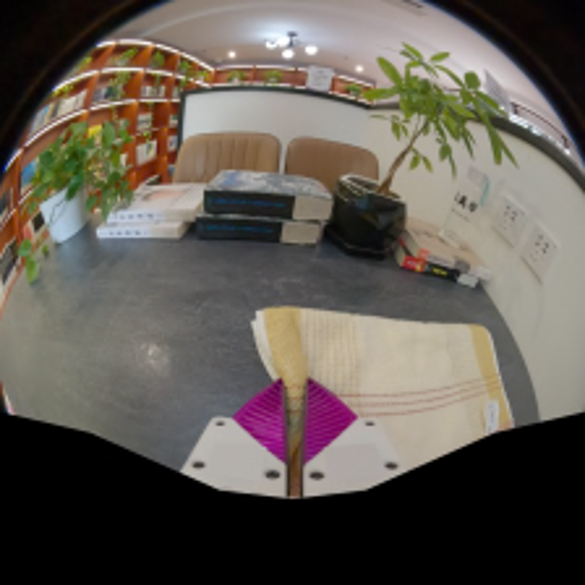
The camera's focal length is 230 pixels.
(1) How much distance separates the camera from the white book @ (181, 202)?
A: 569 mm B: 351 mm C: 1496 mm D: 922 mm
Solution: B
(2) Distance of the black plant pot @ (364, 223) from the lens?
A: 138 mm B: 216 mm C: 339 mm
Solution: C
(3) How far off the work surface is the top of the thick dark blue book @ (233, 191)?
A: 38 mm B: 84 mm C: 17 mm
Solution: B
